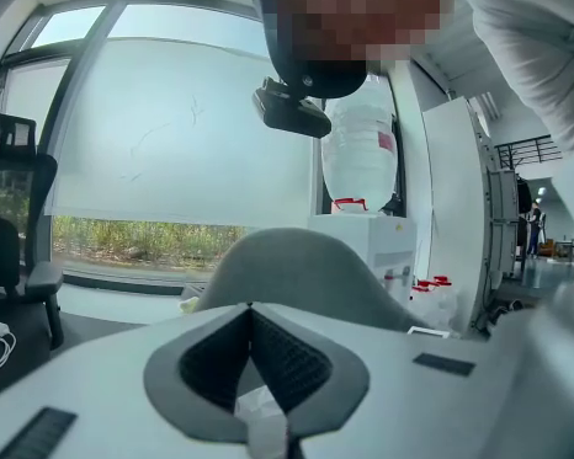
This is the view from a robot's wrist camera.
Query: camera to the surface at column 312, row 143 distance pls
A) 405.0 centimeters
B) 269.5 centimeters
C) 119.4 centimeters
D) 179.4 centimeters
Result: C) 119.4 centimeters
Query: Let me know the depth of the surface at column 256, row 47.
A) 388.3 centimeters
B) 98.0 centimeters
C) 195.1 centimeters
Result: B) 98.0 centimeters
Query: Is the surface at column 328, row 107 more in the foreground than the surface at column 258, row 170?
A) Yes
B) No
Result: A) Yes
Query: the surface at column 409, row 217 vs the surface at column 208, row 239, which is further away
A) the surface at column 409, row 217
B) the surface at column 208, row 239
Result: A) the surface at column 409, row 217
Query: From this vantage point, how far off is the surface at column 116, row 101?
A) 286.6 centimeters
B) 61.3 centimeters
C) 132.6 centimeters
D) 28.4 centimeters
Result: B) 61.3 centimeters
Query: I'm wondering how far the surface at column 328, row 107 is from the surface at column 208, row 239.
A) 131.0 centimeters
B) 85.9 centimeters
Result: B) 85.9 centimeters
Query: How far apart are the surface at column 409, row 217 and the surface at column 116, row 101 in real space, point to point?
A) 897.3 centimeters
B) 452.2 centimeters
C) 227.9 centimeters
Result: C) 227.9 centimeters
